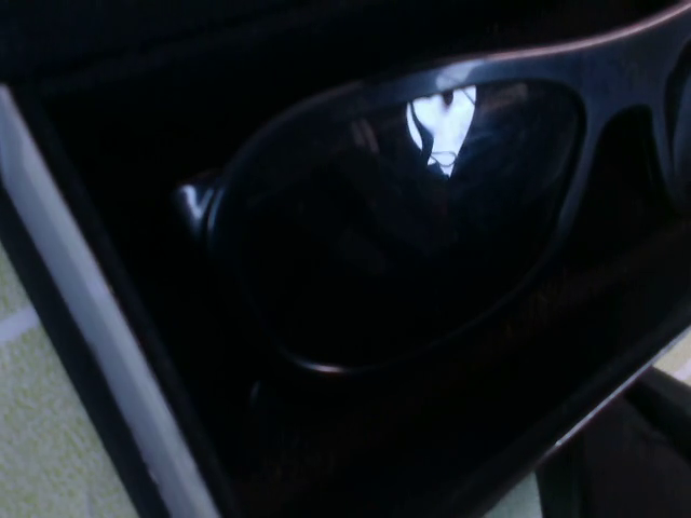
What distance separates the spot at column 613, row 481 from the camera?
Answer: 2.8 inches from the camera.
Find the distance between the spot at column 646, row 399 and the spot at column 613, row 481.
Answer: Looks like 1.0 inches.
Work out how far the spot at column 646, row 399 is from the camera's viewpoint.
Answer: It's roughly 3.6 inches from the lens.
